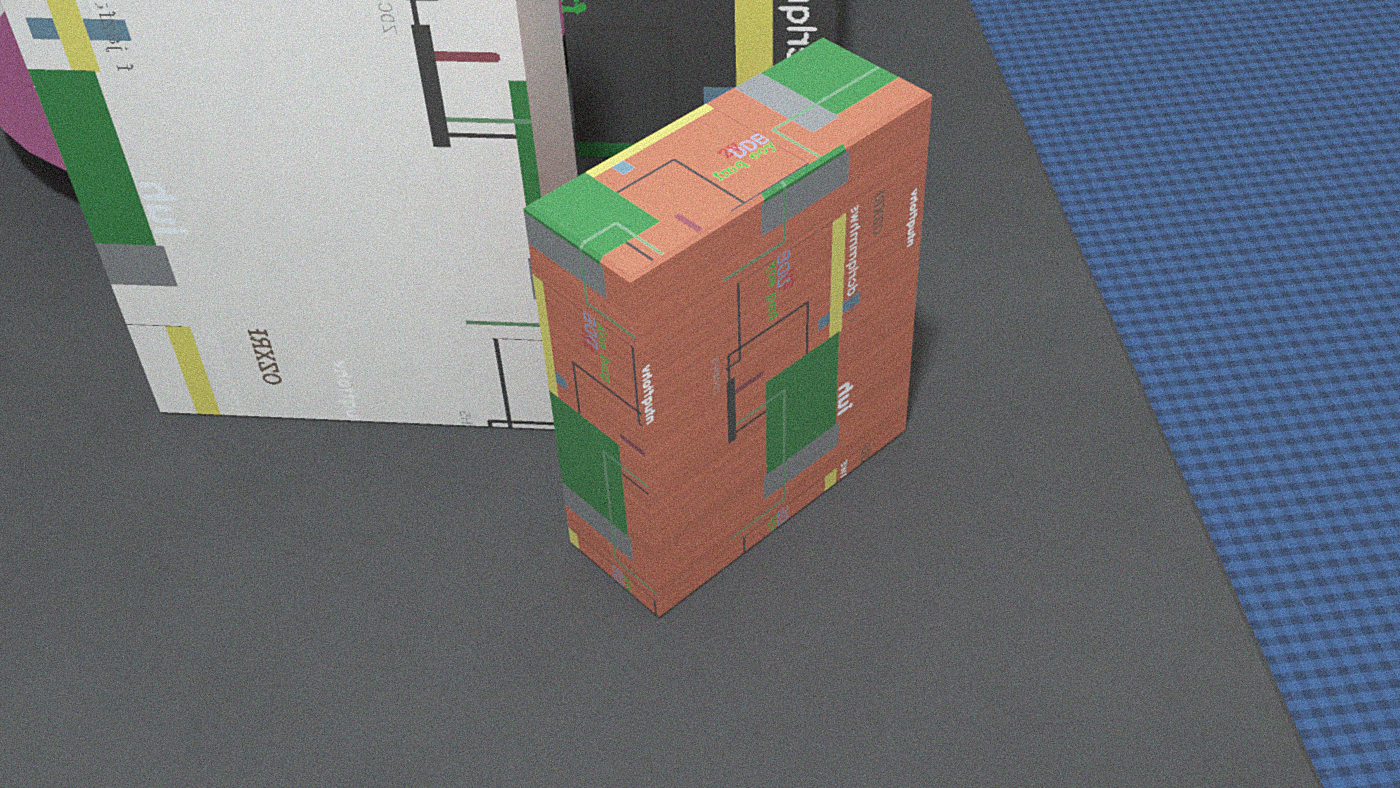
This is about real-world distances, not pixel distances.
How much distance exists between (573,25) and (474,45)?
0.118 metres

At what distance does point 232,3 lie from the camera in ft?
0.944

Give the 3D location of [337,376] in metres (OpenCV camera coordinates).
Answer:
(-0.080, -0.004, 0.353)

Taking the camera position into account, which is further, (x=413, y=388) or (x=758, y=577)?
(x=413, y=388)

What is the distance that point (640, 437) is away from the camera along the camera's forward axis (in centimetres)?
28.5

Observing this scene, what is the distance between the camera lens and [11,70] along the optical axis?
1.455ft

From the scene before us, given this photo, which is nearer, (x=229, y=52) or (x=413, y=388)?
(x=229, y=52)

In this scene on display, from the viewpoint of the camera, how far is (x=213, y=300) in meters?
0.341

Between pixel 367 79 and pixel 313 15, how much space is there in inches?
0.60

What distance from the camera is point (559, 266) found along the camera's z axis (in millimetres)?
274

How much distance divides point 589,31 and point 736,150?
136mm

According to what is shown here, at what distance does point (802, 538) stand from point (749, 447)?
33 mm

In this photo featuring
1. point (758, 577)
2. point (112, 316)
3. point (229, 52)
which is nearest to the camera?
point (229, 52)

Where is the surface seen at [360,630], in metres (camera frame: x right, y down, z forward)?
(-0.068, 0.048, 0.322)

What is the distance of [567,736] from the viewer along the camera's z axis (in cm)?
30.2

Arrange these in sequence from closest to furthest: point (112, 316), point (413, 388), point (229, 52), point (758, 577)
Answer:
point (229, 52)
point (758, 577)
point (413, 388)
point (112, 316)

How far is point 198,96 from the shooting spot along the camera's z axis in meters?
0.303

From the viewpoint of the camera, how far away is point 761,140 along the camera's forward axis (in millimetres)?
283

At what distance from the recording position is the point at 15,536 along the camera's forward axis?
0.343 metres

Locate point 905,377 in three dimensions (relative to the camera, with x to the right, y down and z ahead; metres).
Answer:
(0.044, -0.004, 0.342)

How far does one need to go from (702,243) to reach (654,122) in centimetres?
16.3

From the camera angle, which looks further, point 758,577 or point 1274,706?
point 758,577

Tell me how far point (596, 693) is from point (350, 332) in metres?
0.097
